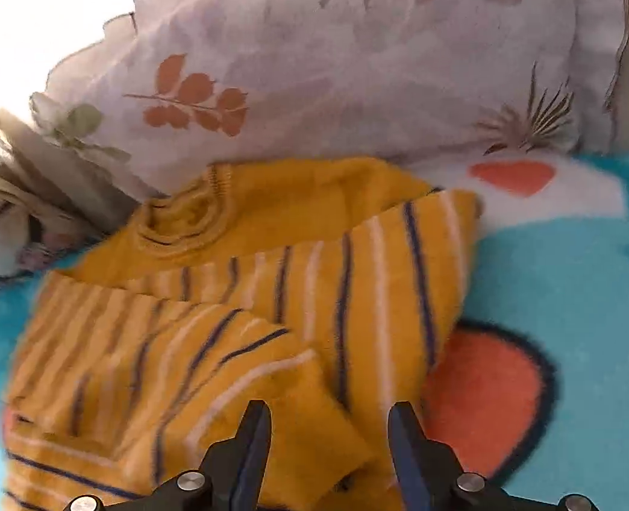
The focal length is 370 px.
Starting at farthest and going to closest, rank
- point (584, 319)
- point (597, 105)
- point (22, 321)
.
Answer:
point (22, 321) > point (597, 105) > point (584, 319)

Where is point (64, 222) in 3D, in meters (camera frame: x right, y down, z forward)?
(-0.339, -0.058, 0.421)

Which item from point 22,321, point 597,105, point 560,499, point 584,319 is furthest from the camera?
point 22,321

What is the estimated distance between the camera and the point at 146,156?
0.926 feet

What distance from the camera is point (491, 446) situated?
0.14 meters

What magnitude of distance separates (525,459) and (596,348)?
0.219 ft

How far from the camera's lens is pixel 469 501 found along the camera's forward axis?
0.06 metres

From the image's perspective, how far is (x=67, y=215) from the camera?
42.5cm

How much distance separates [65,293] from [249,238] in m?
0.20

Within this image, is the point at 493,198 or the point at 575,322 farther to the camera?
the point at 493,198

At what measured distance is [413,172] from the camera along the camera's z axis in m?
0.26

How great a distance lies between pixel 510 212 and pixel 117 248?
0.34 meters

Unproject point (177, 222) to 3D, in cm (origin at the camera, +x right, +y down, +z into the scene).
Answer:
(-11.9, -3.2, 30.9)

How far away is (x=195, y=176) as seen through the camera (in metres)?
0.30

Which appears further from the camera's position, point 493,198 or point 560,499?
point 493,198

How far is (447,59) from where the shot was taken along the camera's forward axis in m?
0.19

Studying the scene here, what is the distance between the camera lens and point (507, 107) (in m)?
0.21

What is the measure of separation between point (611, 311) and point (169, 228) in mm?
332

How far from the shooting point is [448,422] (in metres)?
0.15

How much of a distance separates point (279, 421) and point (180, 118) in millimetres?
216

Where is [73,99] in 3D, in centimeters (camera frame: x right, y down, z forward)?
(-19.8, -13.8, 24.1)

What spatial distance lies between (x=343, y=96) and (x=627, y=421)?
0.787ft

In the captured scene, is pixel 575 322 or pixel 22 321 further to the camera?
pixel 22 321
